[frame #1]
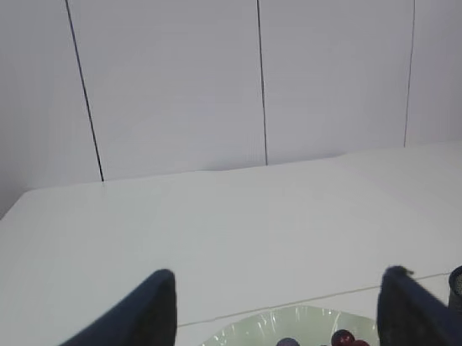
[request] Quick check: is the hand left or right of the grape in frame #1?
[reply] left
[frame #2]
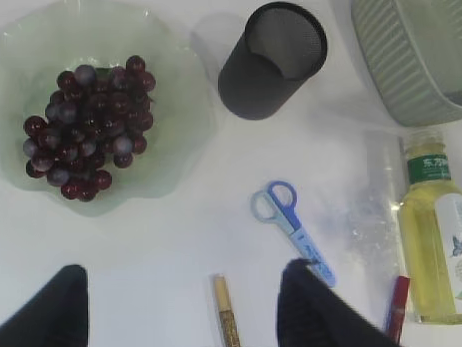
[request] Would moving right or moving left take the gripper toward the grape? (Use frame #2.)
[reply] left
